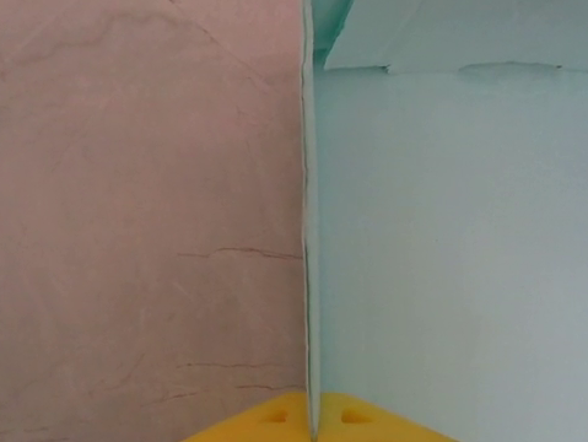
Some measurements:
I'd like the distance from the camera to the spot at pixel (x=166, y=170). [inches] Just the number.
4.6
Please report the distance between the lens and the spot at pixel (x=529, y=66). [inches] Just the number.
5.3
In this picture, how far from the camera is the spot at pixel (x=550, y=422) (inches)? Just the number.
4.8
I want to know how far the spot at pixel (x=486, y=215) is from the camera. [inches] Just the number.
5.0
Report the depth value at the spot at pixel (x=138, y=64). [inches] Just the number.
4.7
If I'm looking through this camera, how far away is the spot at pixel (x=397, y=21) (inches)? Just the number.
4.4
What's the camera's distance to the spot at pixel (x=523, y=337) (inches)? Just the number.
4.9
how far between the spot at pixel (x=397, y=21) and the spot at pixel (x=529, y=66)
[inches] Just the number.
1.9
